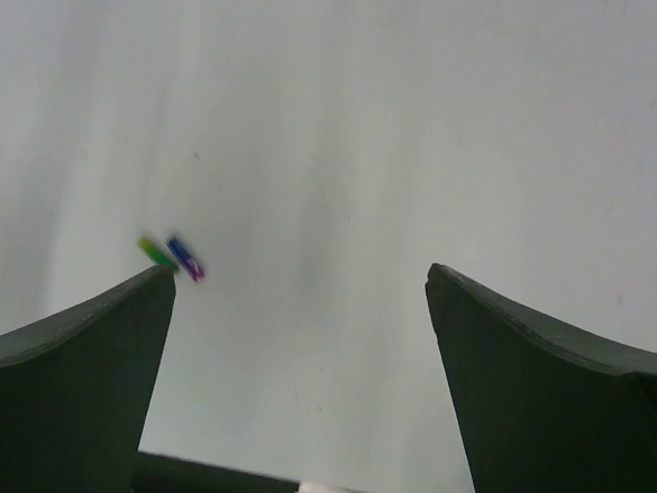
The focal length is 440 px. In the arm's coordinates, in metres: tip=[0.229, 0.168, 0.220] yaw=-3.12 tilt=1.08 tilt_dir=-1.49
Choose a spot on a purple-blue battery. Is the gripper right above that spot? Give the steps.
Purple-blue battery: at (186, 259)
Spot straight below the gripper: (333, 295)
Offset right in the image ≈ -0.119 m
Offset up in the image ≈ 0.031 m
Image right, in the arm's axes = (cos(yaw), sin(yaw)) = (cos(-3.12), sin(-3.12)) = (-1.000, -0.022)
Image up, in the arm's axes = (-sin(yaw), cos(yaw)) = (0.022, -1.000)
Move = offset right × image right + offset up × image up = -0.119 × (-1.000, -0.022) + 0.031 × (0.022, -1.000) = (0.120, -0.028) m
Target = tip + move = (0.229, 0.168) + (0.120, -0.028) = (0.349, 0.140) m
Distance to move = √(0.120² + (-0.028)²) = 0.123 m
Lined up (within 0.02 m)? 0.123 ≥ 0.02, so no
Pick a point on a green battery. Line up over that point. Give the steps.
Green battery: at (146, 245)
Spot straight below the gripper: (333, 295)
Offset right in the image ≈ -0.157 m
Offset up in the image ≈ 0.044 m
Image right, in the arm's axes = (cos(yaw), sin(yaw)) = (cos(-3.12), sin(-3.12)) = (-1.000, -0.022)
Image up, in the arm's axes = (-sin(yaw), cos(yaw)) = (0.022, -1.000)
Move = offset right × image right + offset up × image up = -0.157 × (-1.000, -0.022) + 0.044 × (0.022, -1.000) = (0.158, -0.041) m
Target = tip + move = (0.229, 0.168) + (0.158, -0.041) = (0.387, 0.127) m
Distance to move = √(0.158² + (-0.041)²) = 0.163 m
Already lined up (within 0.02 m)? 0.163 ≥ 0.02, so no
